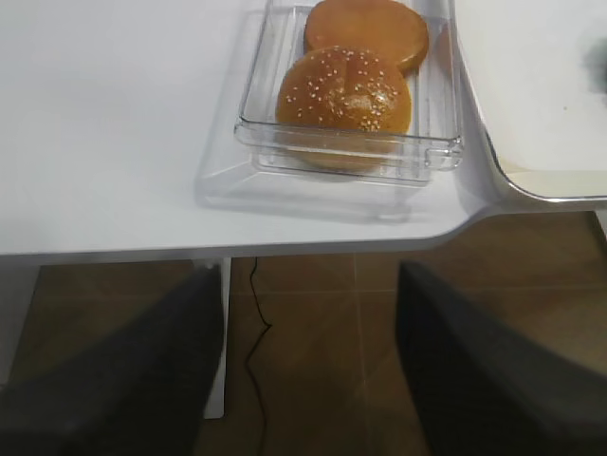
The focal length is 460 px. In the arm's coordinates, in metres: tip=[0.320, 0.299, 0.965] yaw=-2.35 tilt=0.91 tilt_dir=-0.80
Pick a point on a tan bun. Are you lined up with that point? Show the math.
Tan bun: pixel (384, 28)
Going straight down, the gripper lands at: (298, 398)
Error right in the picture ≈ 0.064 m
Error up in the picture ≈ 0.254 m
Picture right, in the arm's axes = (cos(yaw), sin(yaw)) = (cos(-2.35), sin(-2.35)) = (-0.703, -0.711)
Picture up, in the arm's axes = (-sin(yaw), cos(yaw)) = (0.711, -0.703)
Move = error right × picture right + error up × picture up = 0.064 × (-0.703, -0.711) + 0.254 × (0.711, -0.703) = (0.136, -0.224) m
Goal = tip + move = (0.320, 0.299) + (0.136, -0.224) = (0.456, 0.075) m
Distance to move = √(0.136² + (-0.224)²) = 0.262 m
Lined up (within 0.02 m)? 0.262 ≥ 0.02, so no
